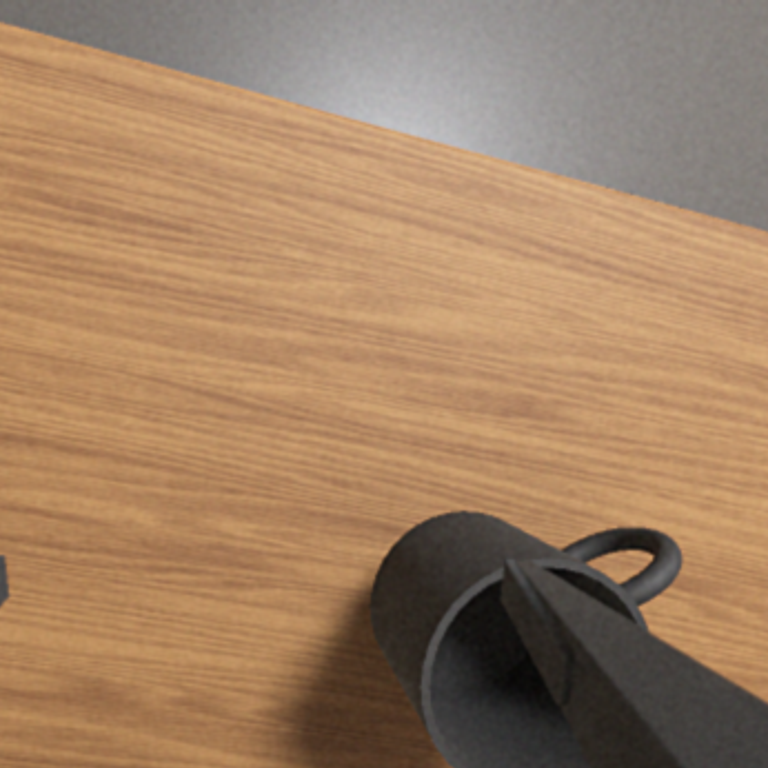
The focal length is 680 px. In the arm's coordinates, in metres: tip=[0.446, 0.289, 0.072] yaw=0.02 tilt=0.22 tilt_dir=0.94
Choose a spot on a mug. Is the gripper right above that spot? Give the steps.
Mug: pixel (484, 647)
Spot straight below the gripper: (236, 459)
Offset right in the image ≈ 0.112 m
Offset up in the image ≈ -0.086 m
Image right, in the arm's axes = (cos(yaw), sin(yaw)) = (cos(0.02), sin(0.02)) = (1.000, 0.020)
Image up, in the arm's axes = (-sin(yaw), cos(yaw)) = (-0.020, 1.000)
Move = offset right × image right + offset up × image up = 0.112 × (1.000, 0.020) + (-0.086) × (-0.020, 1.000) = (0.114, -0.084) m
New position = tip + move = (0.446, 0.289) + (0.114, -0.084) = (0.560, 0.205) m
Distance to move = √(0.114² + (-0.084)²) = 0.142 m
Lined up (within 0.02 m)? 0.142 ≥ 0.02, so no
